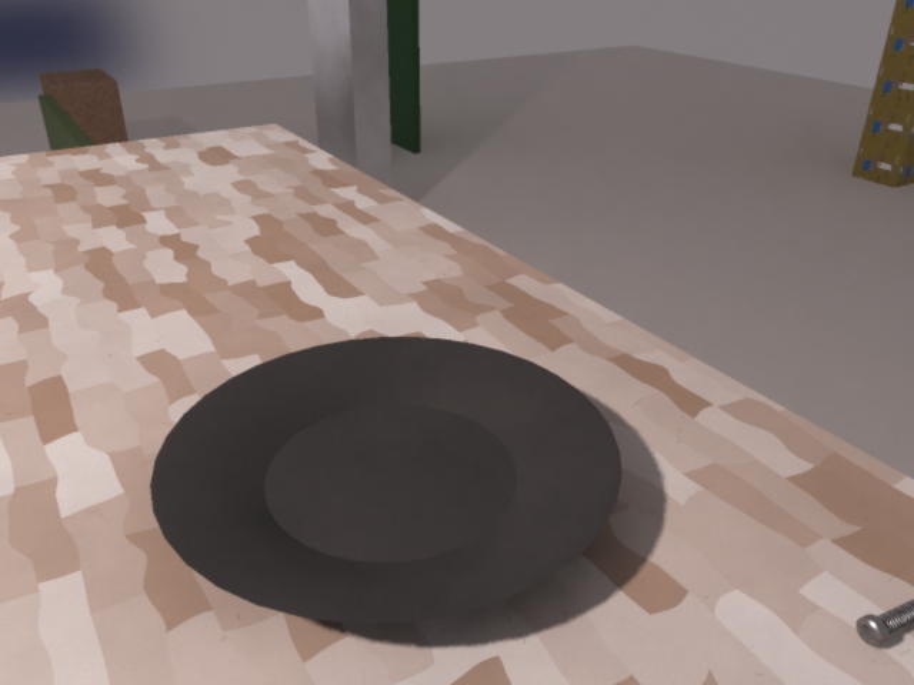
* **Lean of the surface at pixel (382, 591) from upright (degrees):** 72
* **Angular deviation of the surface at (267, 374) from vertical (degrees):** 73
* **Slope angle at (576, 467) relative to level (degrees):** 18
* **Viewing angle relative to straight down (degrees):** 61
